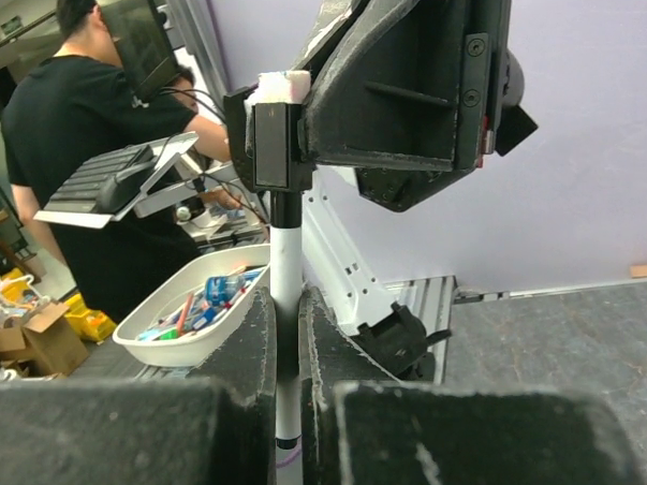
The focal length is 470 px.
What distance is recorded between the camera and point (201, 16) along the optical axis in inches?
28.45

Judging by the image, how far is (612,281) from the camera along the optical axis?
76.7 centimetres

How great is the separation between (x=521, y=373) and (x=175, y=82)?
66.7cm

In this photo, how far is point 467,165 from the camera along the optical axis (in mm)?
176

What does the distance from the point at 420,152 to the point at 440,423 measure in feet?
0.51

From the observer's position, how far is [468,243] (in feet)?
2.65

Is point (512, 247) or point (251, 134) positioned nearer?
point (251, 134)

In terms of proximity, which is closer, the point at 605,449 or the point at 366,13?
the point at 605,449

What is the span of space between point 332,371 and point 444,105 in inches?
4.83

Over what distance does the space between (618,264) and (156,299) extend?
862 millimetres

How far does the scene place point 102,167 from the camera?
74.3 centimetres

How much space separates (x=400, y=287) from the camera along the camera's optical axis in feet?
2.86

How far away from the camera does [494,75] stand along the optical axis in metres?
0.18

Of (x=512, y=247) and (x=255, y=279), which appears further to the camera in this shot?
(x=255, y=279)

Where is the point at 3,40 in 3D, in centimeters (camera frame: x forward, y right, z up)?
(387.6, -281.1, 178.0)

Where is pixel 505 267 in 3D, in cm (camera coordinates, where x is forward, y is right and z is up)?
(81.0, 31.0, -4.3)

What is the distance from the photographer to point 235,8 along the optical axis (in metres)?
0.72
